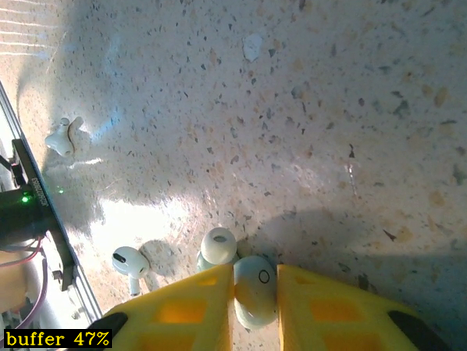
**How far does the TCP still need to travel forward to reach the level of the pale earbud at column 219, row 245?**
To be level with the pale earbud at column 219, row 245, the gripper must still advance 1.4 centimeters.

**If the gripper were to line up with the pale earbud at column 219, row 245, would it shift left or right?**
To line up with the pale earbud at column 219, row 245, the gripper must shift left.

